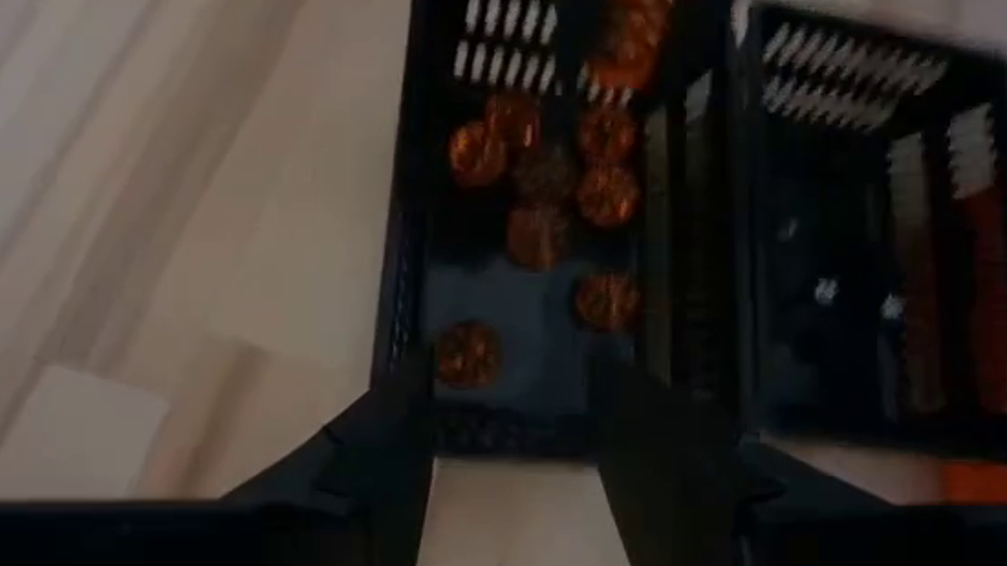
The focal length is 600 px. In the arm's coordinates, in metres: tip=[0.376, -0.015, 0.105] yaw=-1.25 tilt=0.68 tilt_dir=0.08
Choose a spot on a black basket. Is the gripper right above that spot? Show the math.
Black basket: pixel (899, 352)
Going straight down, the gripper lands at: (443, 429)
Error right in the image ≈ 0.190 m
Error up in the image ≈ 0.032 m
Image right, in the arm's axes = (cos(yaw), sin(yaw)) = (cos(-1.25), sin(-1.25)) = (0.315, -0.949)
Image up, in the arm's axes = (-sin(yaw), cos(yaw)) = (0.949, 0.315)
Move = error right × image right + error up × image up = 0.190 × (0.315, -0.949) + 0.032 × (0.949, 0.315) = (0.090, -0.170) m
Target = tip + move = (0.376, -0.015) + (0.090, -0.170) = (0.466, -0.185) m
Length of the move = √(0.090² + (-0.170)²) = 0.192 m
Lined up (within 0.02 m)? 0.192 ≥ 0.02, so no
